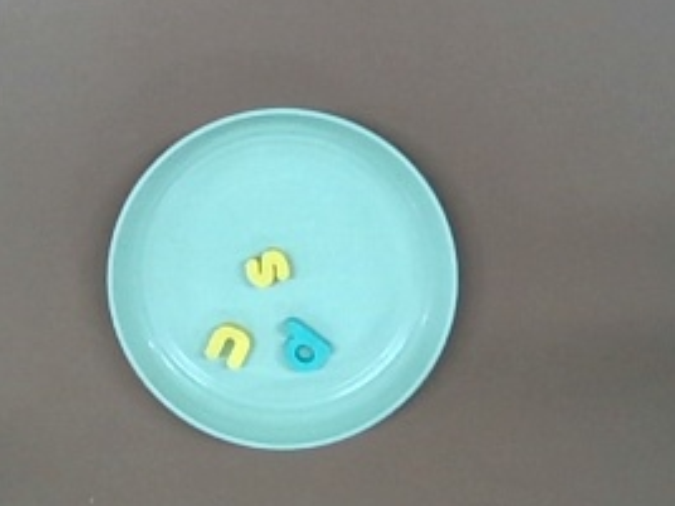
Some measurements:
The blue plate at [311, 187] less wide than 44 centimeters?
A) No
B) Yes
B) Yes
